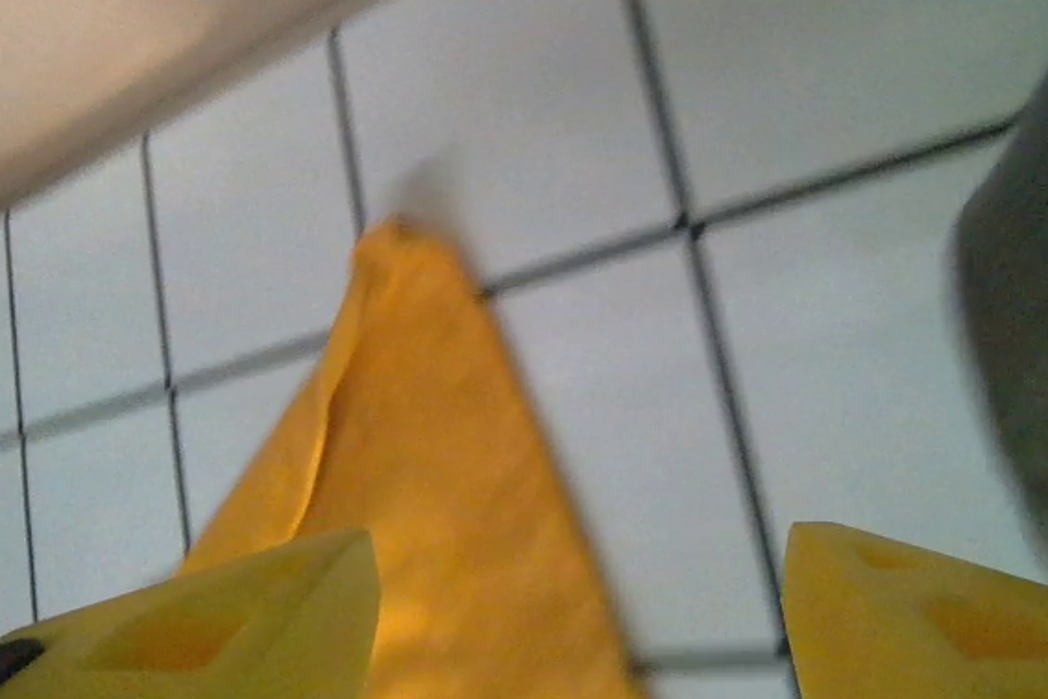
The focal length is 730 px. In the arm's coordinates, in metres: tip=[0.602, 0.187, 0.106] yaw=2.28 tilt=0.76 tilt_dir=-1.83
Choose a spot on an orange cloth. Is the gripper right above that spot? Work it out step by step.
Orange cloth: pixel (409, 442)
Going straight down, the gripper lands at: (751, 488)
Gap right in the picture ≈ -0.097 m
Gap up in the picture ≈ 0.010 m
Picture right, in the arm's axes = (cos(yaw), sin(yaw)) = (cos(2.28), sin(2.28)) = (-0.651, 0.759)
Picture up, in the arm's axes = (-sin(yaw), cos(yaw)) = (-0.759, -0.651)
Move = gap right * picture right + gap up * picture up = -0.097 * (-0.651, 0.759) + 0.010 * (-0.759, -0.651) = (0.056, -0.080) m
Target = tip + move = (0.602, 0.187) + (0.056, -0.080) = (0.658, 0.107) m
Distance to move = sqrt(0.056^2 + (-0.080)^2) = 0.098 m
Lined up (within 0.02 m)? 0.098 >= 0.02, so no
